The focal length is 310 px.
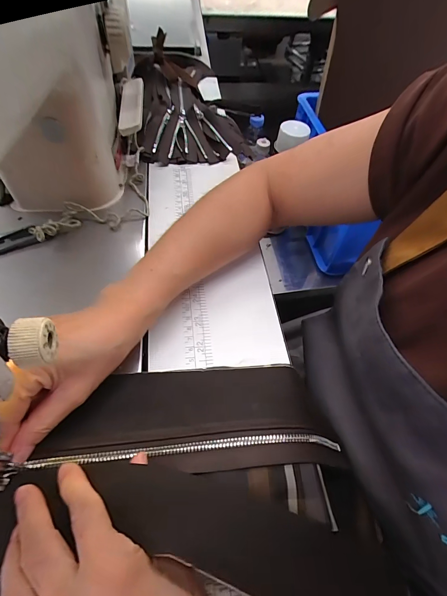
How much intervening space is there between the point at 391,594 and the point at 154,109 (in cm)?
53.7

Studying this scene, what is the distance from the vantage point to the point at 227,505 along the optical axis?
7.64 inches

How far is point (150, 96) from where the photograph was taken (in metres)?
0.430

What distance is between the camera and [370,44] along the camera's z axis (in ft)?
2.263

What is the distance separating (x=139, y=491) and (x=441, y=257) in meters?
0.237

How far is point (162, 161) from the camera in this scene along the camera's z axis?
0.403 m

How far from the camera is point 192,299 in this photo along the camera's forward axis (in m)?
0.293

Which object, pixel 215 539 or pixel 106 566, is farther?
pixel 215 539

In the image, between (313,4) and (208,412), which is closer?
(208,412)

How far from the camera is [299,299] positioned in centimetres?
64.1

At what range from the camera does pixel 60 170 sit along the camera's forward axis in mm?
311

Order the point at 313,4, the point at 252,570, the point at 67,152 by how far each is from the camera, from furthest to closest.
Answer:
the point at 313,4
the point at 67,152
the point at 252,570

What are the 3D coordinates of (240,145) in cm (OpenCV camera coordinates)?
(2.4, -21.7, 44.2)

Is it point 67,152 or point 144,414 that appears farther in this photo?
point 67,152

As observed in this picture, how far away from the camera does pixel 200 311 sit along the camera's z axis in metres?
0.288

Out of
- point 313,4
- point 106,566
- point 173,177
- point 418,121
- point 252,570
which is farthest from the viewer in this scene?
point 313,4

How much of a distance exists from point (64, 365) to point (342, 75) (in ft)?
2.640

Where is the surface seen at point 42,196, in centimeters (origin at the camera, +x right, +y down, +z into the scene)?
(-19.3, -10.8, 33.2)

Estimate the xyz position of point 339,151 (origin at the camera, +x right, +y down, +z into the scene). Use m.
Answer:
(0.096, -0.121, 0.255)

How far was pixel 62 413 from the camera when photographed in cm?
20.4

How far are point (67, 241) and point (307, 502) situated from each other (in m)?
0.311

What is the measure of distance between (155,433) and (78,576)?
0.087 metres

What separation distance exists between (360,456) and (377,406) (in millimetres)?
86
